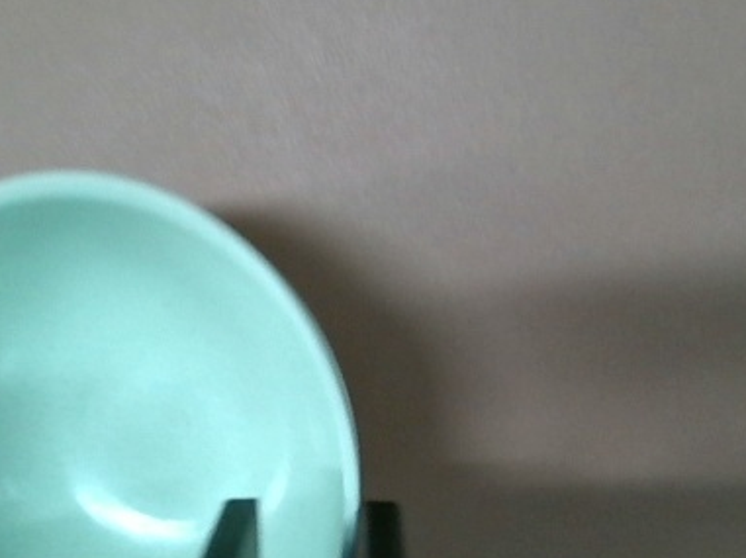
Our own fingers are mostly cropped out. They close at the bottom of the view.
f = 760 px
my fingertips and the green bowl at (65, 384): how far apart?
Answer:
88 millimeters
